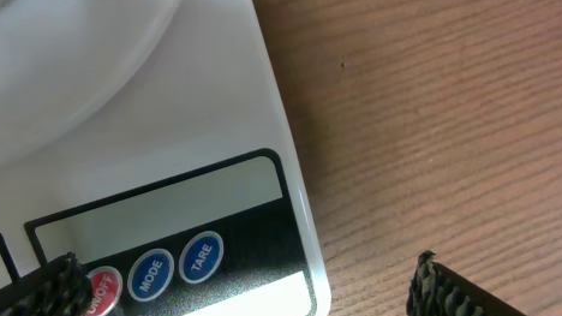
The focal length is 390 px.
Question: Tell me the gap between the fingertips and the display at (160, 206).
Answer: Looks like 3.1 centimetres.

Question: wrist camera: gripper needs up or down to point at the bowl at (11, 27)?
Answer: Shift up.

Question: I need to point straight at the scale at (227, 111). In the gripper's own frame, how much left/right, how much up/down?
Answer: Move 0.6 centimetres to the left and 3.4 centimetres up.

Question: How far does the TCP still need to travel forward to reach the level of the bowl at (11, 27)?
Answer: Still 1.2 centimetres.

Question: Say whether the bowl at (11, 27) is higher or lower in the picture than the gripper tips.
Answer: In the picture, the bowl at (11, 27) appears higher than the gripper tips.

